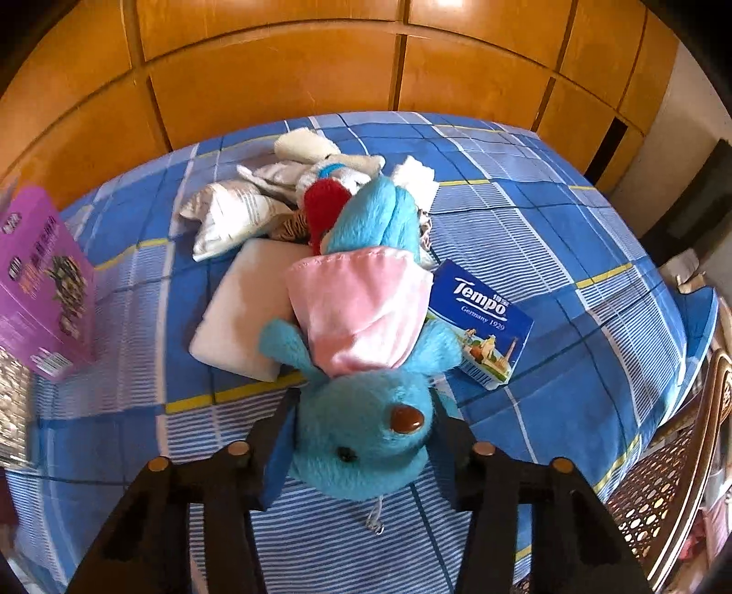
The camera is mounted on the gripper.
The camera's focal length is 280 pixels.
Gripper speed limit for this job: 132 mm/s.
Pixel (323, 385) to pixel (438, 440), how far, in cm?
About 4.8 cm
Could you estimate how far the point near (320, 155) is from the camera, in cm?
About 22.1 cm
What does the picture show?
A gripper is at a blue plush toy lying upside down on a blue checked cloth, with a Tempo pack, a purple box and other soft items around it.
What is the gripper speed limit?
The gripper speed limit is 132 mm/s.
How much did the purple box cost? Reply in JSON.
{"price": null, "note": "can't tell from the photo"}
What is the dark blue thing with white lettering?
It is a Tempo pack.
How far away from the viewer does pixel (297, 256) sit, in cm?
About 18.5 cm
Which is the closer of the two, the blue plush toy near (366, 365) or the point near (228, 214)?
The blue plush toy
